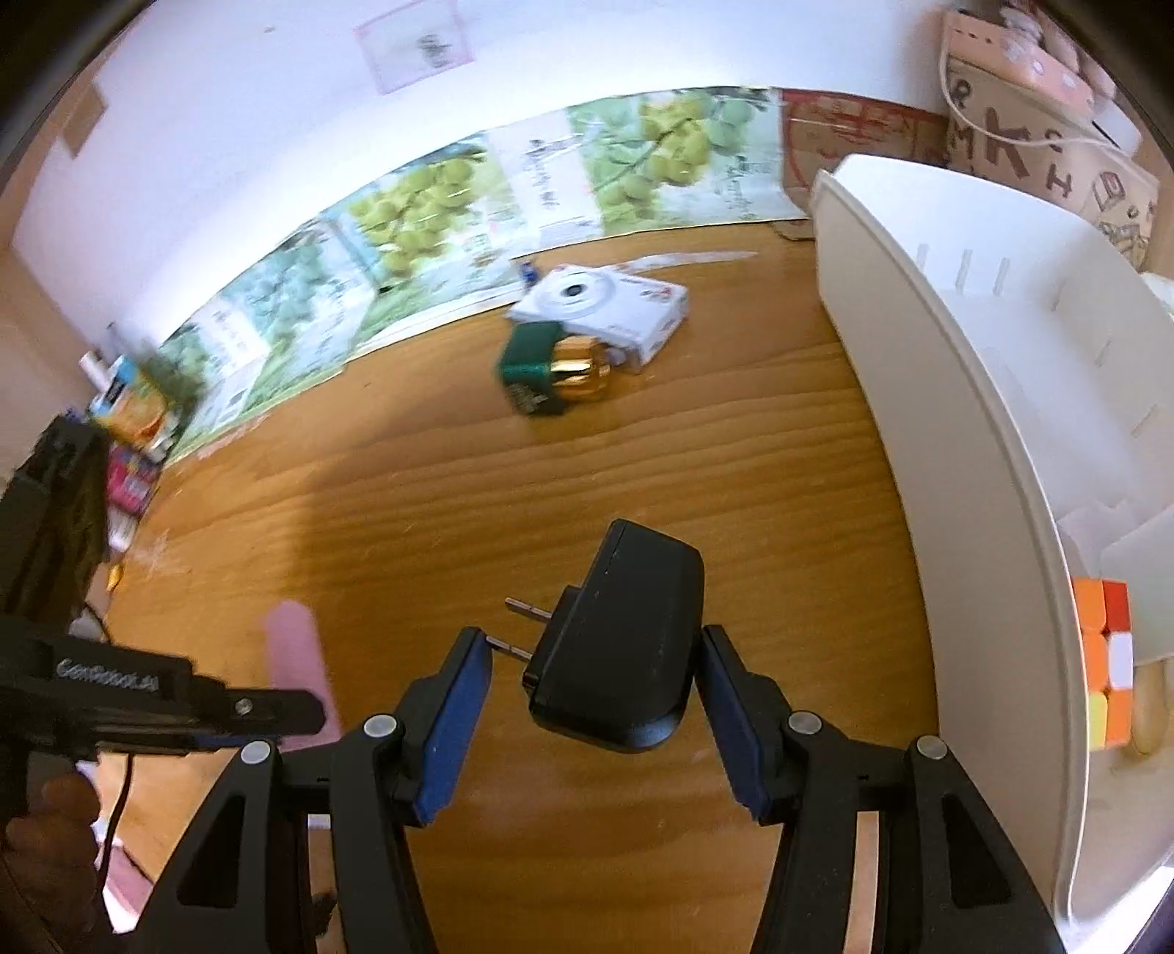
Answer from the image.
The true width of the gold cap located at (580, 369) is 2.8 centimeters.
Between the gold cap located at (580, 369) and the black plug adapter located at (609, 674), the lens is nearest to the black plug adapter.
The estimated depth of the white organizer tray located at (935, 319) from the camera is 10.0 centimeters.
